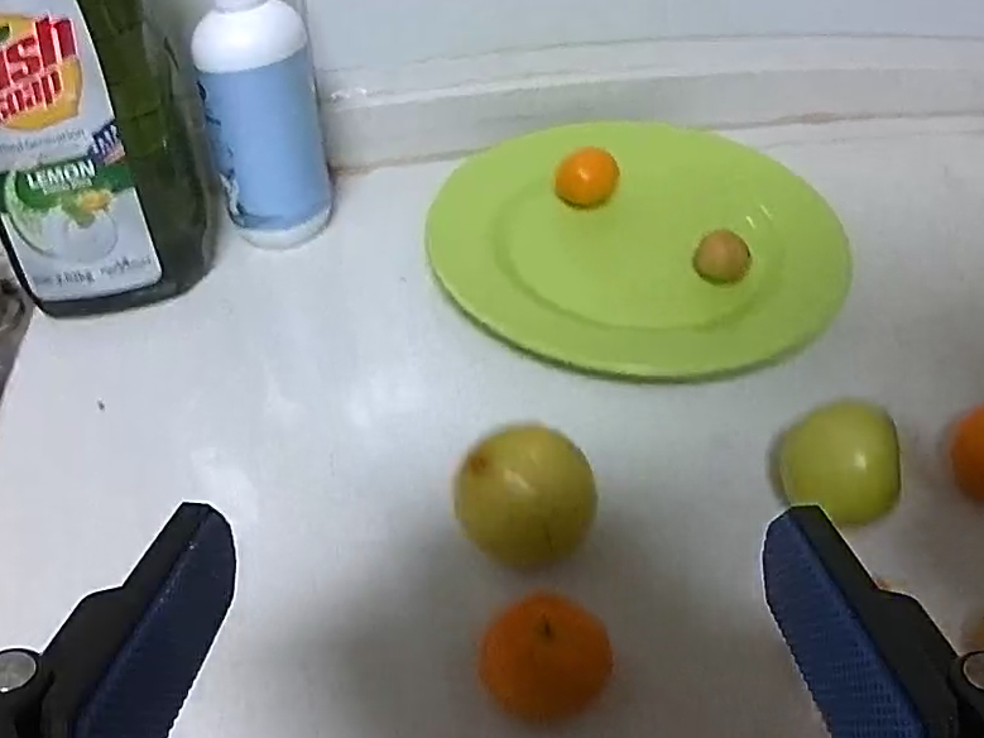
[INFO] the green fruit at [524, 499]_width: 0.048 m
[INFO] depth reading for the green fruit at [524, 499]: 0.242 m
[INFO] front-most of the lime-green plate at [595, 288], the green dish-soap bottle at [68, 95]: The green dish-soap bottle
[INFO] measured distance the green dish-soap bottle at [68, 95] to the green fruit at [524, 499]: 0.259 m
